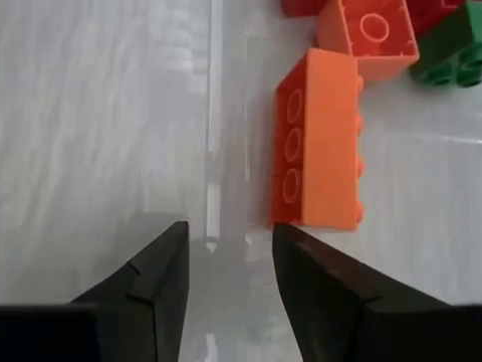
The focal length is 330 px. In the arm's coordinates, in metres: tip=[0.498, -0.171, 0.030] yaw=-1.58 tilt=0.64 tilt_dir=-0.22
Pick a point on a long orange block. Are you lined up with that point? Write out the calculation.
Long orange block: at (317, 151)
Spot straight below the gripper: (212, 244)
Offset right in the picture ≈ 0.031 m
Offset up in the picture ≈ 0.029 m
Picture right, in the arm's axes = (cos(yaw), sin(yaw)) = (cos(-1.58), sin(-1.58)) = (-0.009, -1.000)
Picture up, in the arm's axes = (-sin(yaw), cos(yaw)) = (1.000, -0.009)
Move = offset right * picture right + offset up * picture up = 0.031 * (-0.009, -1.000) + 0.029 * (1.000, -0.009) = (0.029, -0.031) m
New position = tip + move = (0.498, -0.171) + (0.029, -0.031) = (0.527, -0.202) m
Distance to move = sqrt(0.029^2 + (-0.031)^2) = 0.042 m
Lined up (within 0.02 m)? 0.042 >= 0.02, so no
